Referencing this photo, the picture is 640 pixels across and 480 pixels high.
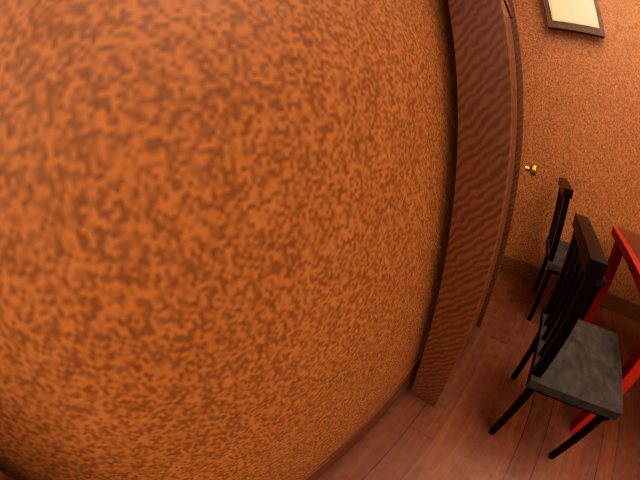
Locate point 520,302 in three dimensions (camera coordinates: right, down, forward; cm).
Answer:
(145.5, 45.3, 145.1)

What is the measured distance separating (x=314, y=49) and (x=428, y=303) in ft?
2.793

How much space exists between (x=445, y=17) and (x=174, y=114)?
30.03 inches

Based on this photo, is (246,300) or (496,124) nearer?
(246,300)

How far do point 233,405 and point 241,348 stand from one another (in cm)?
11.4

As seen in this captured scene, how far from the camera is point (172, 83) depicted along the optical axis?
0.172 meters

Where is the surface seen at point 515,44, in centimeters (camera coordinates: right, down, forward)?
(86.0, -86.0, 67.2)

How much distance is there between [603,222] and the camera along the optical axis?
104.6cm

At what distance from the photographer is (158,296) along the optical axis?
21.7cm

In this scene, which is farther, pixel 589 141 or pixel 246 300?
pixel 589 141

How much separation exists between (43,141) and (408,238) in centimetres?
62.6

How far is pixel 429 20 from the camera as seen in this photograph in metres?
0.422

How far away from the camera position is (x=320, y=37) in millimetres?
258

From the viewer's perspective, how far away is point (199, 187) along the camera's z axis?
0.730 ft

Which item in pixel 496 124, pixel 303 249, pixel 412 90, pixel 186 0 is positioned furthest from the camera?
pixel 496 124

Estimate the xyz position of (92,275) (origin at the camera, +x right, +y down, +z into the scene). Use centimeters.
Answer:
(-20.0, 3.1, 16.5)

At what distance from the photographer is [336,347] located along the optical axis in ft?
1.568

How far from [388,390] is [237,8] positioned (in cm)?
113.7

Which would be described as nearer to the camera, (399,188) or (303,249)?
(303,249)

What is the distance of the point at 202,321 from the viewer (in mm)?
260

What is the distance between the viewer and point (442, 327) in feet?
2.613

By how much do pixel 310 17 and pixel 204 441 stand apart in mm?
625

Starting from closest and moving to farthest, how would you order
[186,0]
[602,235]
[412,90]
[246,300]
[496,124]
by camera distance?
1. [186,0]
2. [246,300]
3. [412,90]
4. [496,124]
5. [602,235]
